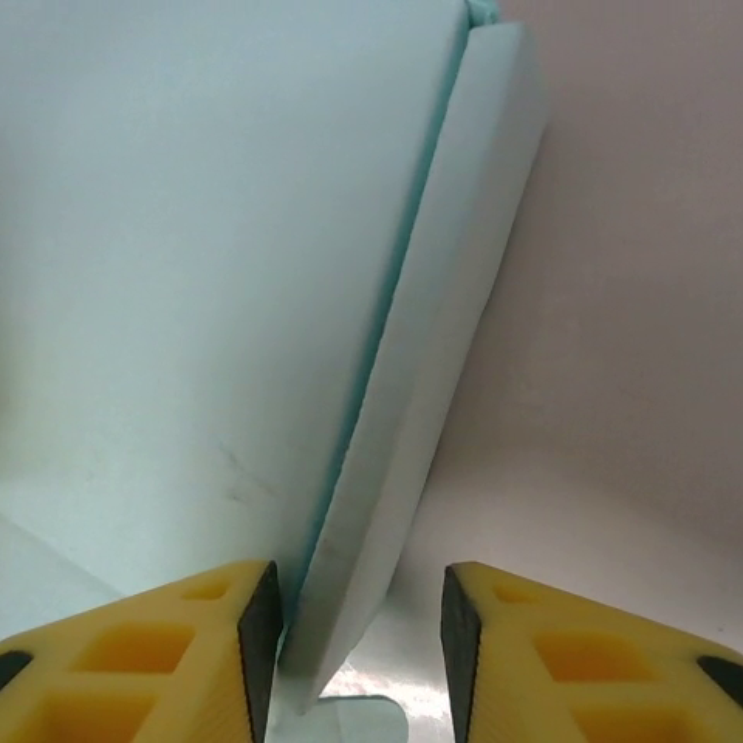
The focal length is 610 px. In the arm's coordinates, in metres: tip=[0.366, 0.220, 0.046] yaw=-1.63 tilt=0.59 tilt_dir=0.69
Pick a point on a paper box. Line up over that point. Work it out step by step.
Paper box: at (140, 232)
Going straight down, the gripper lands at: (361, 589)
Error right in the picture ≈ -0.037 m
Error up in the picture ≈ 0.056 m
Picture right, in the arm's axes = (cos(yaw), sin(yaw)) = (cos(-1.63), sin(-1.63)) = (-0.059, -0.998)
Picture up, in the arm's axes = (-sin(yaw), cos(yaw)) = (0.998, -0.059)
Move = error right · picture right + error up · picture up = -0.037 · (-0.059, -0.998) + 0.056 · (0.998, -0.059) = (0.058, 0.034) m
New position = tip + move = (0.366, 0.220) + (0.058, 0.034) = (0.424, 0.254) m
Distance to move = √(0.058² + 0.034²) = 0.067 m
Already lined up (within 0.02 m)? 0.067 ≥ 0.02, so no
